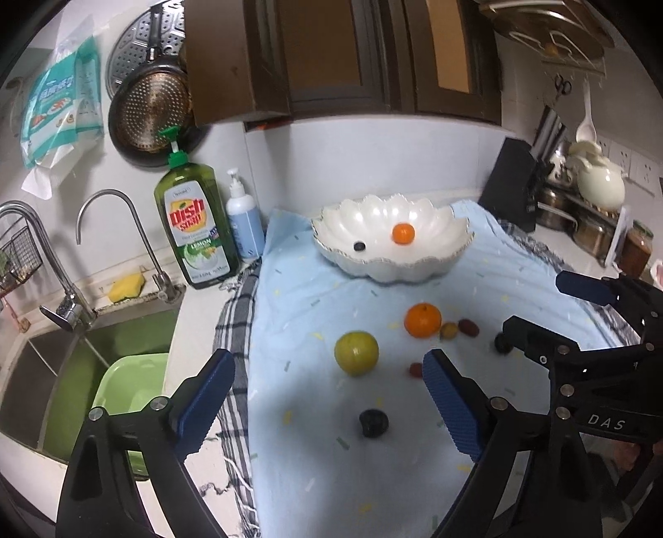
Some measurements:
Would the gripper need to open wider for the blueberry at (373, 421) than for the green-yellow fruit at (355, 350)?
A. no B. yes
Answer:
A
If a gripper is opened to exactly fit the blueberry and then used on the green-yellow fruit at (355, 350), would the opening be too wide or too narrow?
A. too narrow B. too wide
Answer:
A
